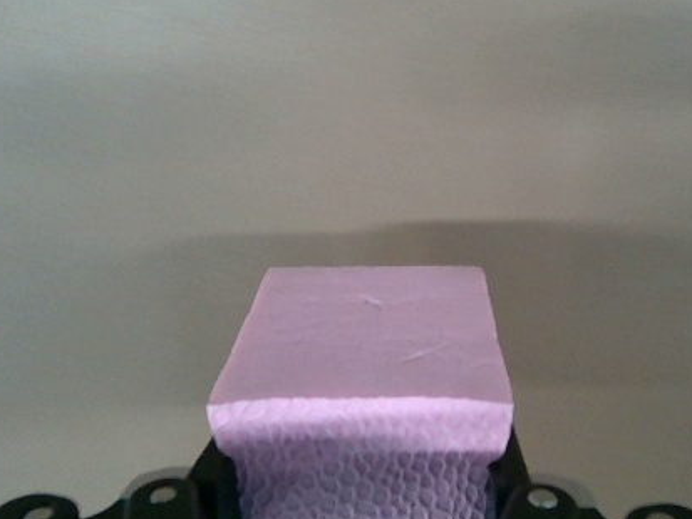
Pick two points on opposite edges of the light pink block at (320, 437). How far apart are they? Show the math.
True size ≈ 5.7 cm
Edges: (215, 437), (506, 437)
Size in the image = 506 − 215 = 291 px
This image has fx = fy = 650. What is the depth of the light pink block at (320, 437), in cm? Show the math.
Distance from the camera = focal length × true size ÷ size in the image = 650 × 5.7 ÷ 291 = 12.7 cm
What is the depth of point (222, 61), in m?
0.228
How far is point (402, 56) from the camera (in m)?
0.225
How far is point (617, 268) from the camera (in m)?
0.244
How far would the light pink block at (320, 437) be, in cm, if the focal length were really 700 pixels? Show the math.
Distance from the camera = focal length × true size ÷ size in the image = 700 × 5.7 ÷ 291 = 13.7 cm
